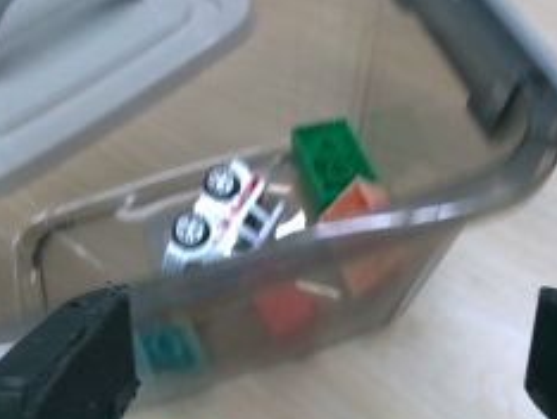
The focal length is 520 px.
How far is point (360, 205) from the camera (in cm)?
25.3
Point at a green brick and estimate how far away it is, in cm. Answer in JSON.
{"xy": [329, 155], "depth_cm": 27.1}
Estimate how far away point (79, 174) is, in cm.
30.7
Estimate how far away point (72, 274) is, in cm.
27.7
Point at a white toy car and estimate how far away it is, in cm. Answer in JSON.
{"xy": [227, 224], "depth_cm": 23.6}
